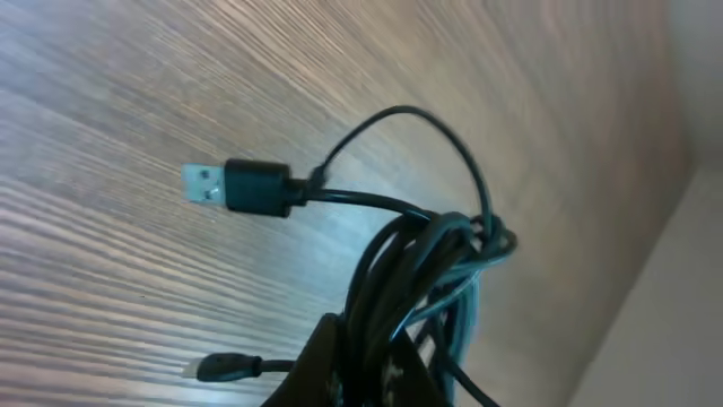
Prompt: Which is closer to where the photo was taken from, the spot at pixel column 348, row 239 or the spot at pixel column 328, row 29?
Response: Going with the spot at pixel column 328, row 29.

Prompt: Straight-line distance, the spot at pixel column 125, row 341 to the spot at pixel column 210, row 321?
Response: Roughly 5.0 cm in a straight line.

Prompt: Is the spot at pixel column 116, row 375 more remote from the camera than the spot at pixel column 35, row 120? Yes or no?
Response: Yes

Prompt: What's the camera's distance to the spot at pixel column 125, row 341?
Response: Somewhere near 22.5 cm.

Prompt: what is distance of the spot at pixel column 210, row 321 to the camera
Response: Depth: 25.3 cm.

